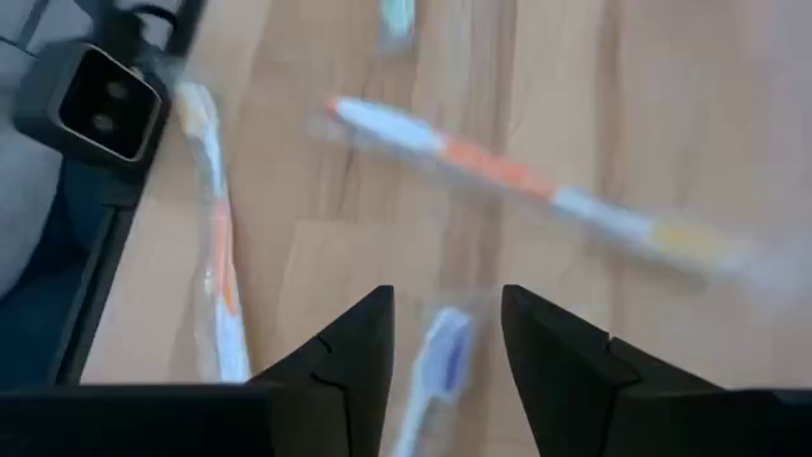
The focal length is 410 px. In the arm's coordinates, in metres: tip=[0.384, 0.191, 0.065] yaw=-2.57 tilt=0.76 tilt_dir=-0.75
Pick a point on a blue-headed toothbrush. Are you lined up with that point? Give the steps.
Blue-headed toothbrush: at (438, 368)
Where the gripper would land if lowered straight down: (468, 329)
Offset right in the image ≈ -0.013 m
Offset up in the image ≈ -0.014 m
Image right, in the arm's axes = (cos(yaw), sin(yaw)) = (cos(-2.57), sin(-2.57)) = (-0.841, -0.541)
Image up, in the arm's axes = (-sin(yaw), cos(yaw)) = (0.541, -0.841)
Move = offset right × image right + offset up × image up = -0.013 × (-0.841, -0.541) + (-0.014) × (0.541, -0.841) = (0.003, 0.019) m
New position = tip + move = (0.384, 0.191) + (0.003, 0.019) = (0.387, 0.210) m
Length of the move = √(0.003² + 0.019²) = 0.019 m
Lined up (within 0.02 m)? 0.019 < 0.02, so yes
